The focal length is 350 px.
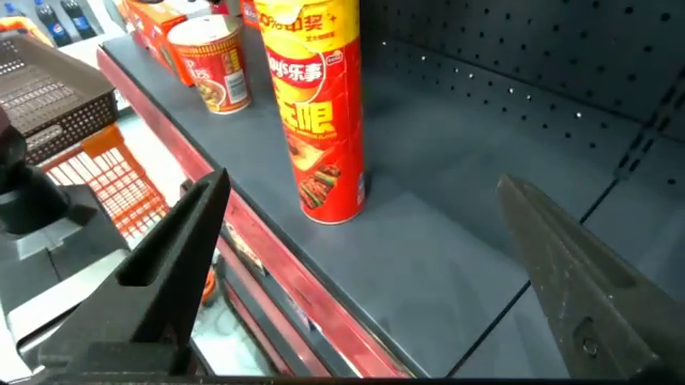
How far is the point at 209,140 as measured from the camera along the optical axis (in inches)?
18.09

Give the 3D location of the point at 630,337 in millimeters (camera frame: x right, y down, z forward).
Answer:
(55, 27, 66)

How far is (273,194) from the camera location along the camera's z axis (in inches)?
14.99

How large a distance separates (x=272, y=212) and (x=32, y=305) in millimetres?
333

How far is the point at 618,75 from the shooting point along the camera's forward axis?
1.011ft

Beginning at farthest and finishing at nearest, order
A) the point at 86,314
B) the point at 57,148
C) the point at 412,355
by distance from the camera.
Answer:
1. the point at 57,148
2. the point at 412,355
3. the point at 86,314

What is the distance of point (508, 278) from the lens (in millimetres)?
290

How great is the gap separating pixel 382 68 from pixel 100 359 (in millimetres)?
541

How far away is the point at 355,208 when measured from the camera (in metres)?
0.338

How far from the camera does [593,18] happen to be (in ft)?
0.989

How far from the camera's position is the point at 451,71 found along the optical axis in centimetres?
44.6

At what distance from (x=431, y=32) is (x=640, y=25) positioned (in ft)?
0.711

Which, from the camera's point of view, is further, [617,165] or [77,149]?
[77,149]

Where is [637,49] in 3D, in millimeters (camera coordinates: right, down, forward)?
(248, -119, 289)

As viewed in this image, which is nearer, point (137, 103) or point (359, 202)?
point (359, 202)

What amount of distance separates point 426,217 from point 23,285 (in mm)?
512

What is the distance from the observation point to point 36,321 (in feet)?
1.352

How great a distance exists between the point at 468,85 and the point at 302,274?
1.012 feet

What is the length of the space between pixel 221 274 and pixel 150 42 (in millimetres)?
774

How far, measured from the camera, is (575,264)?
81mm

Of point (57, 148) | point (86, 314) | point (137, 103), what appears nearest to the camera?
point (86, 314)

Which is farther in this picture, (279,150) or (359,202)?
(279,150)

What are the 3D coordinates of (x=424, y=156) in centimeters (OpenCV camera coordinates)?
(9.5, -4.0, 39.7)
